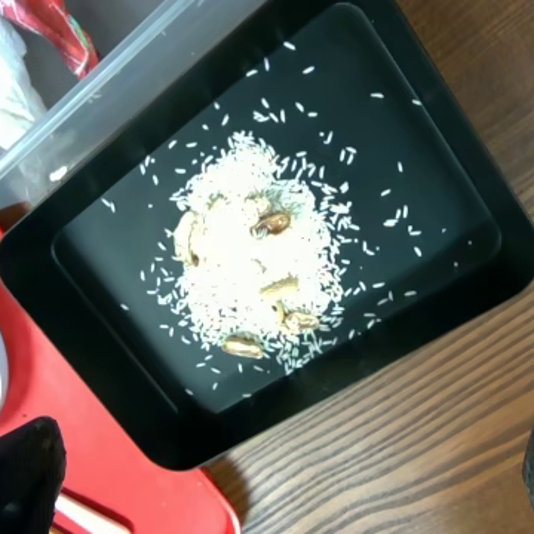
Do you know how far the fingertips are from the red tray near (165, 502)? The gap is 328mm.
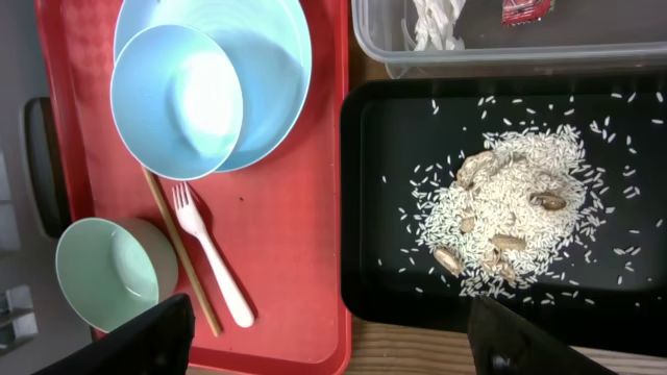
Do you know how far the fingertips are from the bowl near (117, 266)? The gap is 361mm.
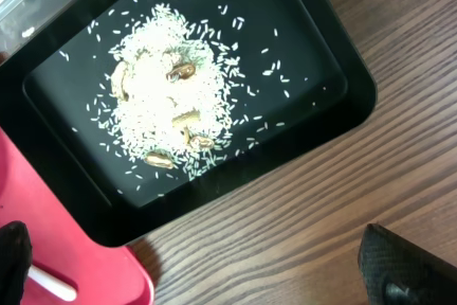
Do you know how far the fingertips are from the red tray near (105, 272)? The gap is 324mm.
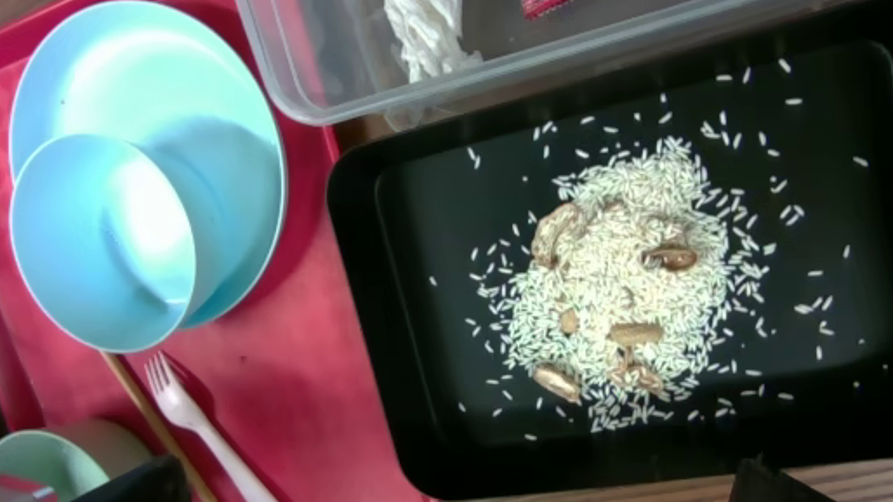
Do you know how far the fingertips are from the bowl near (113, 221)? The gap is 335mm.
